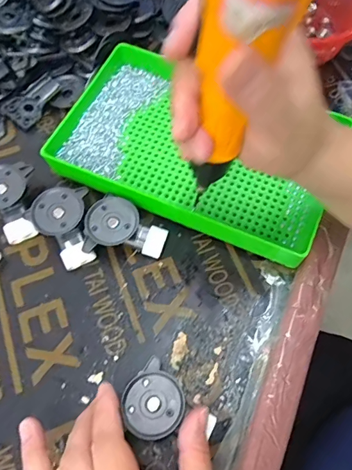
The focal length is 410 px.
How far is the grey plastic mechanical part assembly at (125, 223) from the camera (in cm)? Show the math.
Edge pixels: (83, 231), (168, 231)
Actual size ~ 7.4 cm
Size in the image = 168 - 83 = 85 px
Distance = focal length * actual size / size in the image = 410 * 7.4 / 85 = 35.7 cm
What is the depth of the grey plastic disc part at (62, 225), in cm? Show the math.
Edge pixels: (67, 187), (67, 270)
Actual size ~ 7.2 cm
Size in the image = 270 - 187 = 83 px
Distance = focal length * actual size / size in the image = 410 * 7.2 / 83 = 35.6 cm
